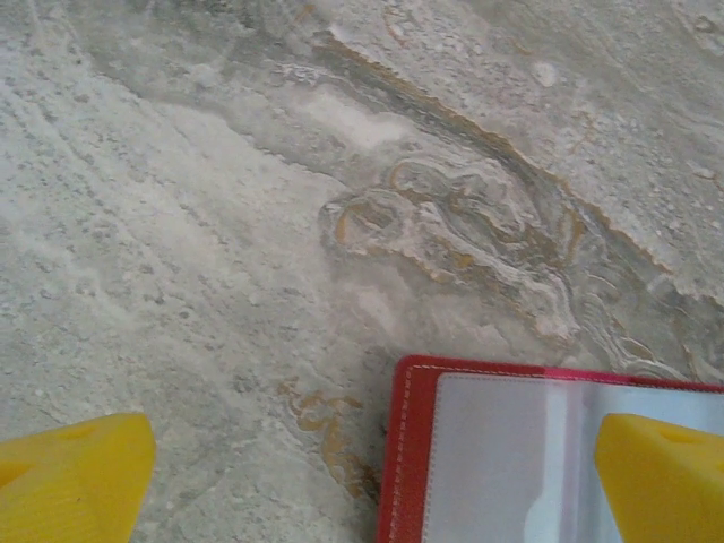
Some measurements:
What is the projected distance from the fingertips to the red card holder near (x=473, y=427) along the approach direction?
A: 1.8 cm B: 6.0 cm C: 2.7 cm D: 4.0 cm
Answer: D
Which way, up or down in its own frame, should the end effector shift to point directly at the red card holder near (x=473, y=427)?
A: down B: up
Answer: A
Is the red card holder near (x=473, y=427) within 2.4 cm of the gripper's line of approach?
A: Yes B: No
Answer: B
